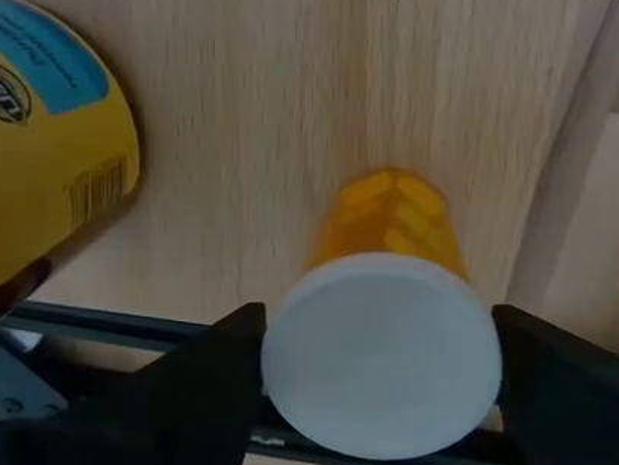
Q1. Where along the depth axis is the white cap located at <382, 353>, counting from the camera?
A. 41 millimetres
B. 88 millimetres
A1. B

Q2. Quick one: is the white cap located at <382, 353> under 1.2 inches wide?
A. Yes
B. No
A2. B

